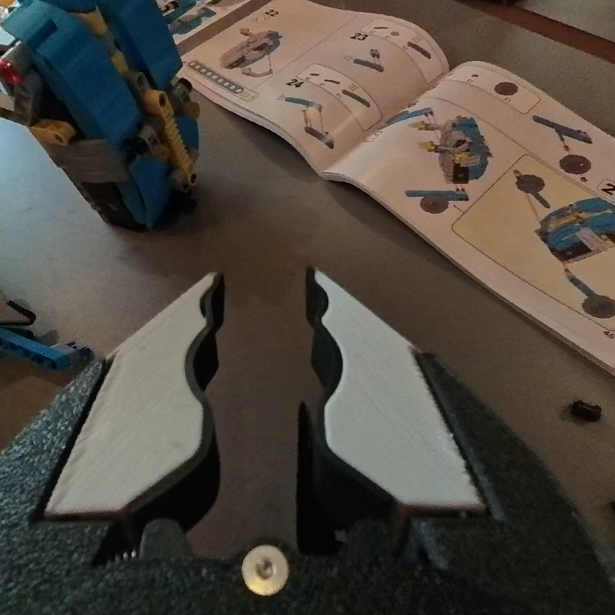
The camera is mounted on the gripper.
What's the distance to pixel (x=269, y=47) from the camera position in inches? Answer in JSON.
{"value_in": 12.4}

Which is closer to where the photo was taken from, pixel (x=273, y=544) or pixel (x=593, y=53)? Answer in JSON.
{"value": "pixel (x=273, y=544)"}

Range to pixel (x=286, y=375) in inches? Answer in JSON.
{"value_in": 7.7}

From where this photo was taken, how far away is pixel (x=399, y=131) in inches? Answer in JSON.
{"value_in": 10.0}

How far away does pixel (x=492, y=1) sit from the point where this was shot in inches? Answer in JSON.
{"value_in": 13.2}

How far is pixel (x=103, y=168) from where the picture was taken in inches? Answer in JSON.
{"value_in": 7.5}

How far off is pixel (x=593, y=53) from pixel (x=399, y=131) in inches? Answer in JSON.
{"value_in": 6.3}

